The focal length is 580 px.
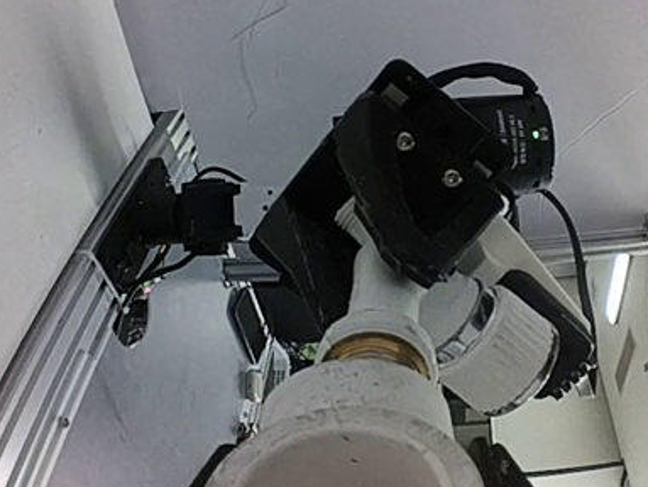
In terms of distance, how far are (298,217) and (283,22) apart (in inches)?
22.52

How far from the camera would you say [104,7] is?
0.644 metres

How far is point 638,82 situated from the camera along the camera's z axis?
681 mm

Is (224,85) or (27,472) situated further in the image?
(224,85)

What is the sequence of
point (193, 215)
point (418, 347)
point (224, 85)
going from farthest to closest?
point (224, 85), point (193, 215), point (418, 347)

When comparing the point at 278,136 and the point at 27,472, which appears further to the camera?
the point at 278,136

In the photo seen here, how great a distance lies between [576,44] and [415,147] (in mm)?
592

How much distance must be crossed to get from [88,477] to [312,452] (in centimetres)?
59.8

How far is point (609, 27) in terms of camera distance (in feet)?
2.093

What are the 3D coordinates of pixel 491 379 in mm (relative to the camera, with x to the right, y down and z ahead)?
(50, 42, 166)

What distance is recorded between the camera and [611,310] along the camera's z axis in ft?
16.092

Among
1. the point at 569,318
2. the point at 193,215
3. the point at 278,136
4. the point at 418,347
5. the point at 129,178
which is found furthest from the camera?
the point at 278,136

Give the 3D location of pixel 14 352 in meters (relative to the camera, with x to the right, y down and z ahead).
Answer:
(-0.291, 0.109, 0.487)

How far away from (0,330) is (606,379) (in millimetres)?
5714

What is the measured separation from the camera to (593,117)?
0.732 m

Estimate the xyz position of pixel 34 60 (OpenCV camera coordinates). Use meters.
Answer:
(-0.301, -0.179, 0.520)

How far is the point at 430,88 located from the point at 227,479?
0.178 meters

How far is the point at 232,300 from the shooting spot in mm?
1022

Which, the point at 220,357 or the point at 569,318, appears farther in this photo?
the point at 220,357

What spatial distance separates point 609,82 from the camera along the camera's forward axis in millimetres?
690

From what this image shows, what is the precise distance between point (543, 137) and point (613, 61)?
1.671 ft

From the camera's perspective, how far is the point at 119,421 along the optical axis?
63.7cm

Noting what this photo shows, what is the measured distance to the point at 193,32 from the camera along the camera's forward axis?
2.375 ft
